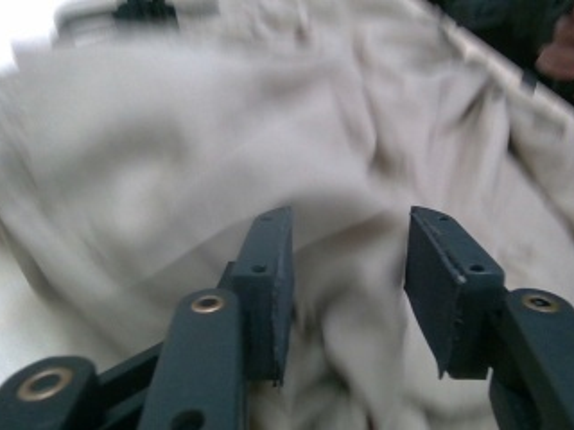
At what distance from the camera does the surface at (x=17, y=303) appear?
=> 15.0 centimeters
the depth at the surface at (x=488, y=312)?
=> 6.9 centimeters
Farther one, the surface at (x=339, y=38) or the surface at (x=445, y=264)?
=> the surface at (x=339, y=38)
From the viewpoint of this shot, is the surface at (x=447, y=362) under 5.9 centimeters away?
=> no
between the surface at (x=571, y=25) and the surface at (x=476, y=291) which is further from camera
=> the surface at (x=571, y=25)
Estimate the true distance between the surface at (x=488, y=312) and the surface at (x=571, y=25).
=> 31.9 centimeters
